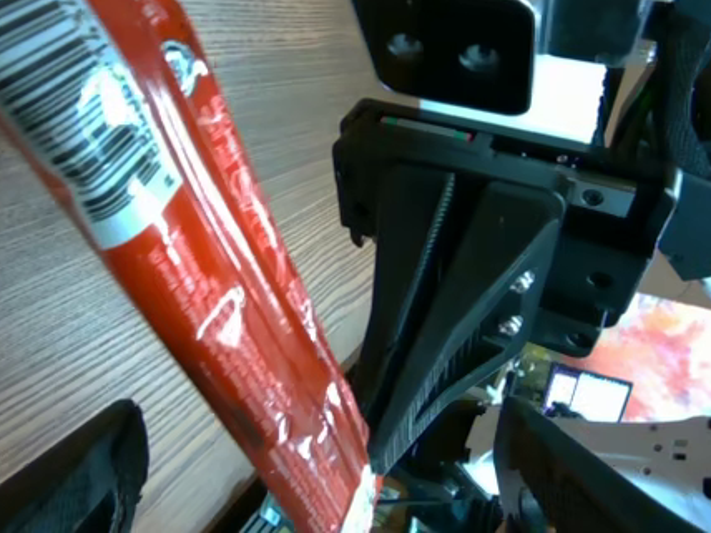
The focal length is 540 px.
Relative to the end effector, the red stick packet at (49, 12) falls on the left.
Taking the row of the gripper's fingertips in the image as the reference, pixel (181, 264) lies above it.
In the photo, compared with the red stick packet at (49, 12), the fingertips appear lower.
